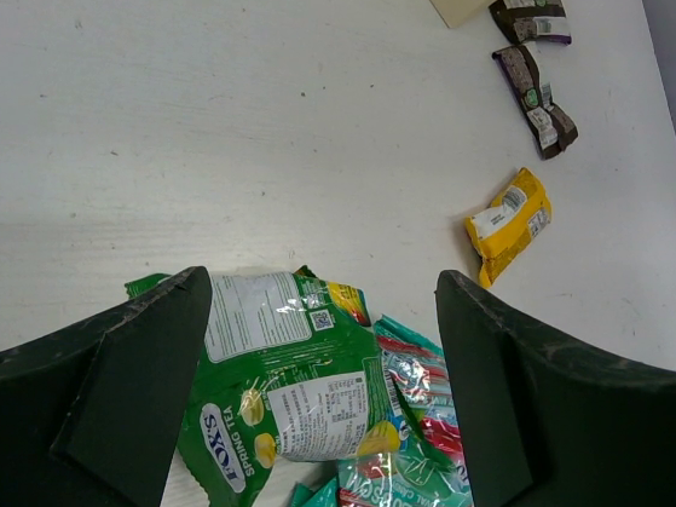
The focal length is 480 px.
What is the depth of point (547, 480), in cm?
7.2
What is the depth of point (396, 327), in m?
0.333
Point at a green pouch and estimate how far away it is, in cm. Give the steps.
Position in the image: (281, 379)
Endpoints: (238, 275), (299, 461)
Size in pixels = √((299 − 238)² + (461 − 275)²) = 196 px
Physical size ≈ 10.5 cm
Distance from the camera = focal length × physical size / size in pixels = 480 × 10.5 / 196 = 25.7 cm
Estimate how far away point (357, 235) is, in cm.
35.5
